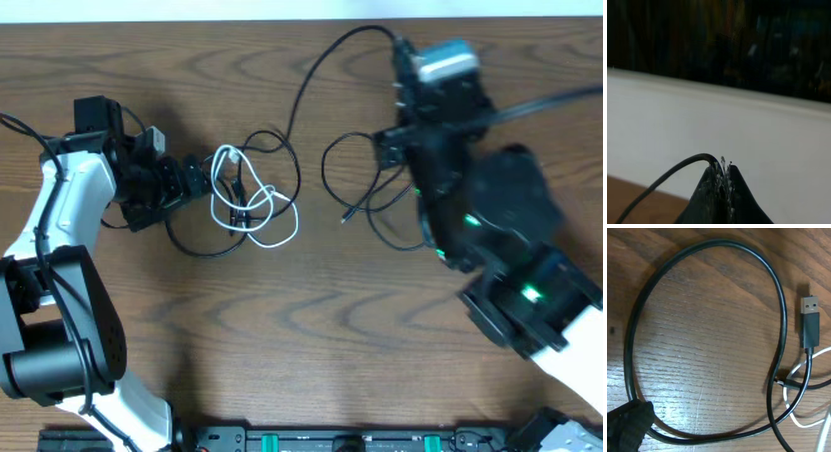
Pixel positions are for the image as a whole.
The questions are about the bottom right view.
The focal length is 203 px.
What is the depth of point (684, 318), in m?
0.130
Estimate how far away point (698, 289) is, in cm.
12.7
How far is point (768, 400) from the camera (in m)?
0.180
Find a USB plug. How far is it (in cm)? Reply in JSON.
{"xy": [810, 321], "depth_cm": 16.3}
